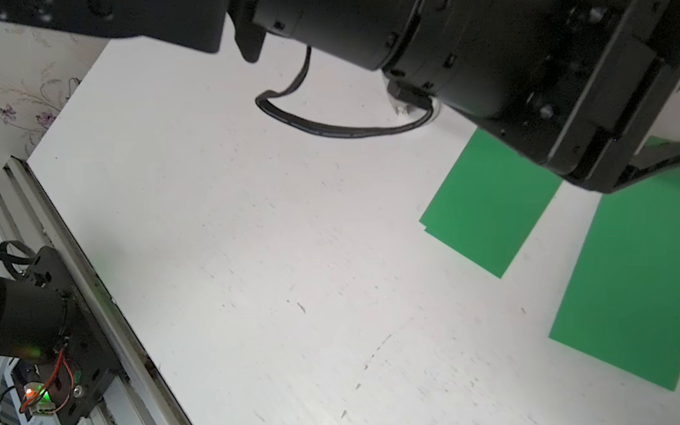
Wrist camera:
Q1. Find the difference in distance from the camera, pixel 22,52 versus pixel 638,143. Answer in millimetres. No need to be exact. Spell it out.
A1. Four hundred forty-two millimetres.

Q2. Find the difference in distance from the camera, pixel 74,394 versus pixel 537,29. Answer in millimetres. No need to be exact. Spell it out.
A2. Two hundred six millimetres.

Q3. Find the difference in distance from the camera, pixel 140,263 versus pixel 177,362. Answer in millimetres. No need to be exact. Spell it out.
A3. Sixty-eight millimetres.

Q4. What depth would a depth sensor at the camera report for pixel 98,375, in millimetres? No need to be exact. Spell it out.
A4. Three hundred seventy-one millimetres.

